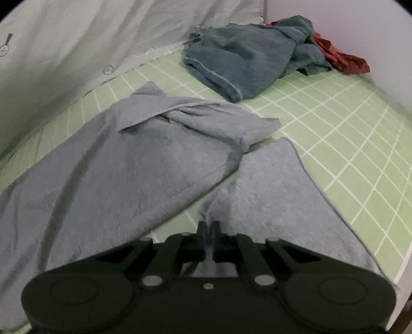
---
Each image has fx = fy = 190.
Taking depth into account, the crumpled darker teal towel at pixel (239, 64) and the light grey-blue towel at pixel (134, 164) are twenty-three centimetres apart.
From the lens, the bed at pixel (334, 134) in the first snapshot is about twenty-two centimetres away.
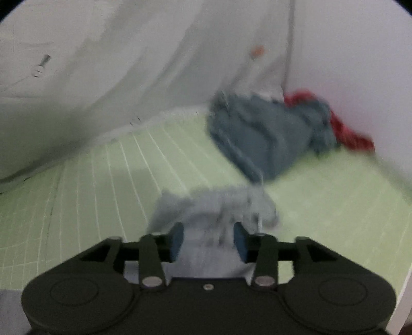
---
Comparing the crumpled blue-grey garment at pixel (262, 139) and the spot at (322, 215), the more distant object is the crumpled blue-grey garment at pixel (262, 139).
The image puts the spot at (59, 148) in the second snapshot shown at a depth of thirty-seven centimetres.
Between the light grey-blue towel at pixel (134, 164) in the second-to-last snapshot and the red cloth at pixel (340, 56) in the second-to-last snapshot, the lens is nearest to the light grey-blue towel.
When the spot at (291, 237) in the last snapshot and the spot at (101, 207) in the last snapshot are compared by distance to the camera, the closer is the spot at (291, 237) in the last snapshot.
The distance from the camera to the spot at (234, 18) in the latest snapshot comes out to thirty-eight centimetres.
